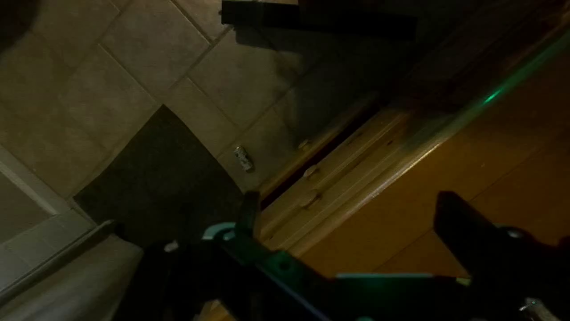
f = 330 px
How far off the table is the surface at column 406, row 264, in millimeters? 0 millimeters
